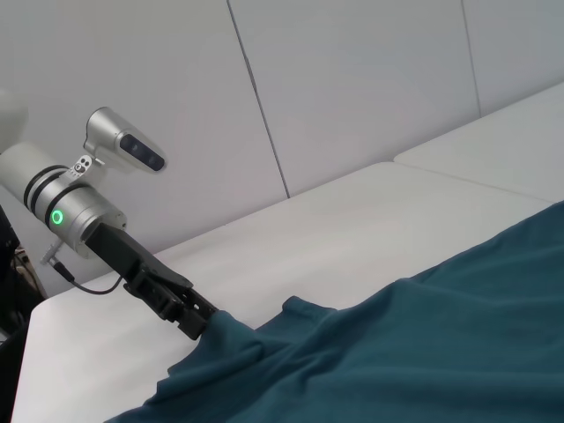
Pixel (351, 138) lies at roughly 89.2 centimetres from the camera.
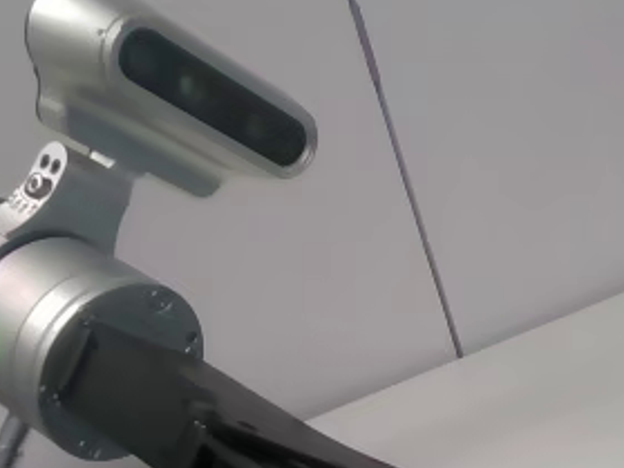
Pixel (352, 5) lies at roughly 82.5 centimetres from the camera.
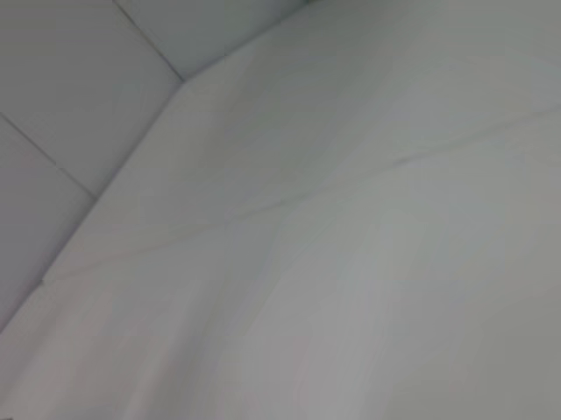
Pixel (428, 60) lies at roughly 55.6 centimetres from the camera.
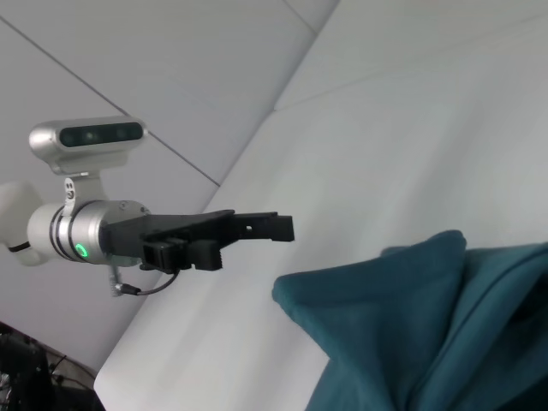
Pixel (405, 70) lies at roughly 67.1 centimetres from the camera.
